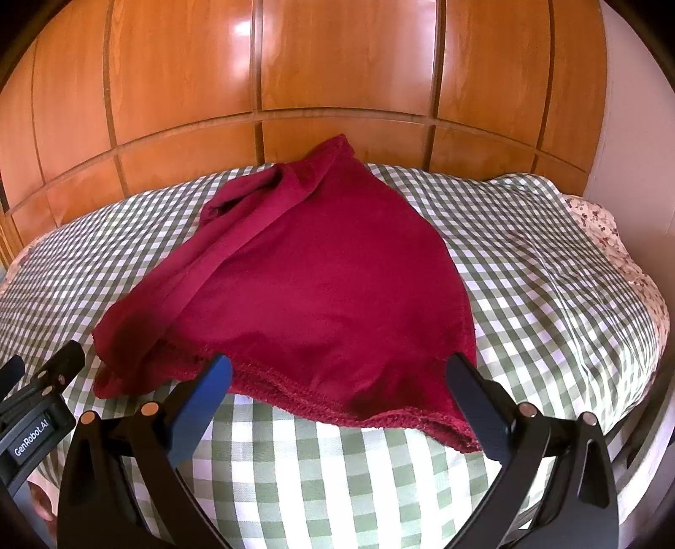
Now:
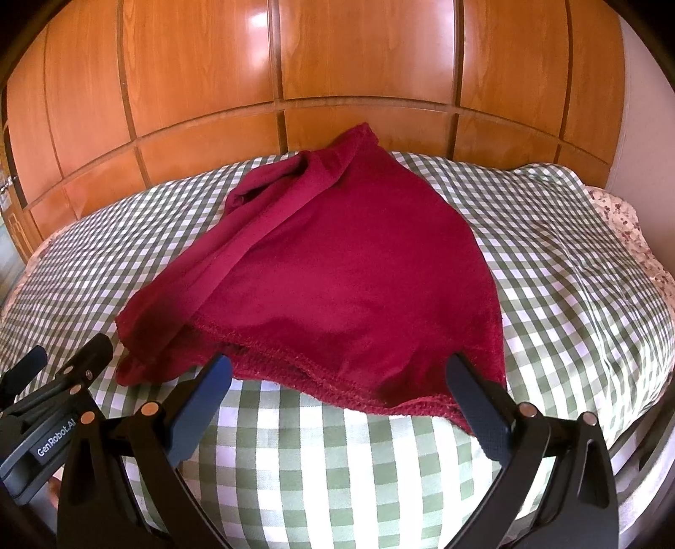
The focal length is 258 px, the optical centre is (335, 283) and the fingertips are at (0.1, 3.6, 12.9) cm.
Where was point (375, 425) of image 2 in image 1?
[348, 437]
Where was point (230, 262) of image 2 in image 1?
[203, 275]
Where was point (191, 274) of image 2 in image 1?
[165, 287]
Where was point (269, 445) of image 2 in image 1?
[244, 458]
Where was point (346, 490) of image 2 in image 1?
[322, 501]
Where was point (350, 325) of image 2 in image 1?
[321, 339]
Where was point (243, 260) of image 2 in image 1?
[216, 274]
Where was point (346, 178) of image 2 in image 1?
[321, 190]
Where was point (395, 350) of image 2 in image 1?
[366, 363]
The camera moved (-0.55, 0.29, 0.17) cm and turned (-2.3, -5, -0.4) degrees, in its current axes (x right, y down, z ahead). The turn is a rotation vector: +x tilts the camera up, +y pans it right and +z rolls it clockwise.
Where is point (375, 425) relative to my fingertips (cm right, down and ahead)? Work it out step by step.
Match in image 1: (348, 437)
Lens distortion: too large to triangulate
Estimated depth ≈ 15.7 cm
Right of the camera ≈ 2.8 cm
Down from the camera ≈ 9.7 cm
From the fingertips = (right, down, depth) - fingertips = (2.8, 9.7, 15.7) - (0.1, 3.6, 12.9) = (2.7, 6.1, 2.8) cm
Between the fingers? no
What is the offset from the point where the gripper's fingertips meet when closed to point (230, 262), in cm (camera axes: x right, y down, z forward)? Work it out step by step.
Match in image 1: (203, 275)
Lens distortion: small
With the camera's turn undone = (203, 275) rotated by (2.3, 5, 0.4) degrees = (230, 264)
Disparity in y = 264 - 262 = 2 px, too small to triangulate
Estimated depth ≈ 20.0 cm
Right of the camera ≈ -8.6 cm
Down from the camera ≈ -1.7 cm
From the fingertips = (right, down, depth) - fingertips = (-8.6, -1.7, 20.0) - (0.1, 3.6, 12.9) = (-8.7, -5.3, 7.1) cm
Between the fingers? no
